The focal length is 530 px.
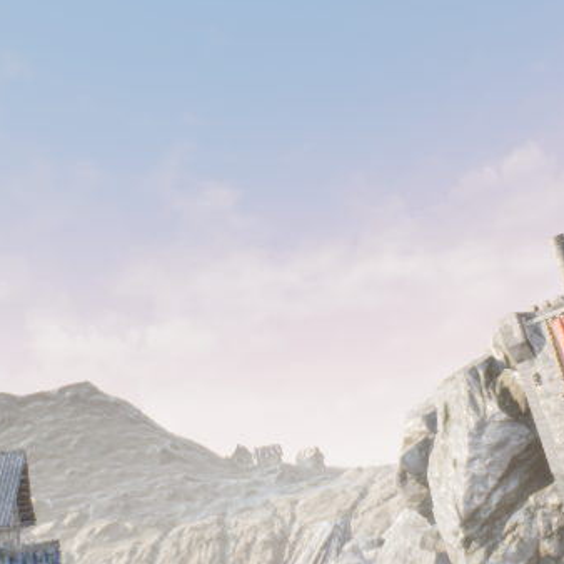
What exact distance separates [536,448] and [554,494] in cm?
280

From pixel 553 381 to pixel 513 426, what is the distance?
499 centimetres

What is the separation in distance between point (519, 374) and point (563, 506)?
790 cm

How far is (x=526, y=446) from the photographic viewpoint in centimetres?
3441

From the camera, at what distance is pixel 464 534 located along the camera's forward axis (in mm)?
35616

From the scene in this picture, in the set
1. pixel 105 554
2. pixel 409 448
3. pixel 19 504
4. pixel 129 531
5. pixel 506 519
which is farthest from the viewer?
pixel 129 531

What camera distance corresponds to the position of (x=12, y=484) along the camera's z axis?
20939 millimetres

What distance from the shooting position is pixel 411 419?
46.8 m

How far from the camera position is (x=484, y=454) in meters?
35.8

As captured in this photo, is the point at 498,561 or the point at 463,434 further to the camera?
the point at 463,434

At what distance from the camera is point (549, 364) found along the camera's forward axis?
105 feet

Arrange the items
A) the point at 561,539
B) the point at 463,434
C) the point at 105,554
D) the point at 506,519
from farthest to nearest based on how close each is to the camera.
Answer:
1. the point at 105,554
2. the point at 463,434
3. the point at 506,519
4. the point at 561,539

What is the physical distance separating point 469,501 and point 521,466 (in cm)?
404

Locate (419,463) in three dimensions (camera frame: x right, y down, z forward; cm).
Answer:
(1113, 1496, 4454)

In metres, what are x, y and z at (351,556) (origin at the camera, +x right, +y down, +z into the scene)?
(6.12, 25.08, 48.87)

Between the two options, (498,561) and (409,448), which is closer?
(498,561)

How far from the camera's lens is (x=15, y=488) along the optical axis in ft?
68.4

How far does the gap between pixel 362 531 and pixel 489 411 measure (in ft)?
110

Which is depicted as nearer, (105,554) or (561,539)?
(561,539)

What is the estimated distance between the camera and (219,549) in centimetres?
6759

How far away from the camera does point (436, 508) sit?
40.1m

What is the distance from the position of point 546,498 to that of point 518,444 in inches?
130

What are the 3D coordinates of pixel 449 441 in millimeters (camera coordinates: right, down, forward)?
(12026, 11662, 39554)
